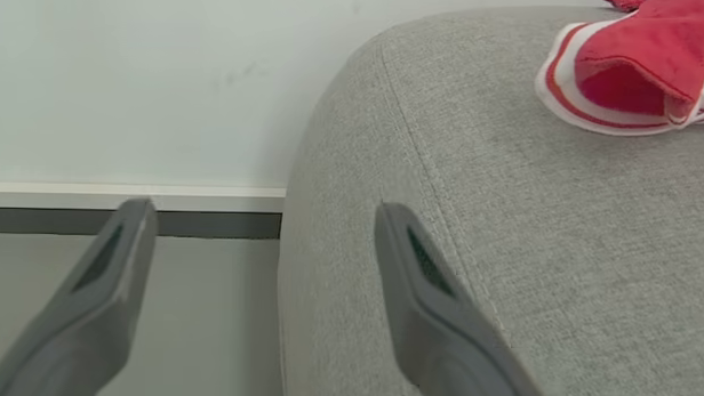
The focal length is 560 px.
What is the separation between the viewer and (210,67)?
0.492 meters

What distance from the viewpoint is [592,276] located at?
185mm

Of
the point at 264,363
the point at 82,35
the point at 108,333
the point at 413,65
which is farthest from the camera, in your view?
the point at 264,363

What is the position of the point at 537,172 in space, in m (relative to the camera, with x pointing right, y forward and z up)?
(0.068, 0.220, 0.010)

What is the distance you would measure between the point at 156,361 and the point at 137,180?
0.187 meters

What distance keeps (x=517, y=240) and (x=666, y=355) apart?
5.6 cm

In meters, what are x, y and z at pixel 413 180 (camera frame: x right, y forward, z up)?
(0.024, 0.240, 0.008)

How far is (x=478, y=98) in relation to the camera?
10.29 inches

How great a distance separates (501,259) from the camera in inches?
7.74

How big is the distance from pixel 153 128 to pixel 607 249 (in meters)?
0.442

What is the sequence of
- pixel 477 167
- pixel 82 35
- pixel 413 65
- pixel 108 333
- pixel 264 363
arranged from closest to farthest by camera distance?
1. pixel 108 333
2. pixel 477 167
3. pixel 413 65
4. pixel 82 35
5. pixel 264 363

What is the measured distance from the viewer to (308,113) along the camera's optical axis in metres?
0.542

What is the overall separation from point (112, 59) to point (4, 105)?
11.9 cm

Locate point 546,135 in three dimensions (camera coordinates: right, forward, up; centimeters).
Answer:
(7.7, 23.5, 2.6)

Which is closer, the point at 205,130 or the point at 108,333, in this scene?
the point at 108,333

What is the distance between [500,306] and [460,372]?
0.375 feet

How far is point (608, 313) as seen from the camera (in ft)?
0.574

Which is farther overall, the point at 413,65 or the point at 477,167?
the point at 413,65

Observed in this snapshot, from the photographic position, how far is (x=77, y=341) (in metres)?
0.072

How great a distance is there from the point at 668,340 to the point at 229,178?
0.473 m

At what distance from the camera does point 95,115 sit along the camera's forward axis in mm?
503

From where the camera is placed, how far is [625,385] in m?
0.159

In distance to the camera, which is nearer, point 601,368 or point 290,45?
point 601,368
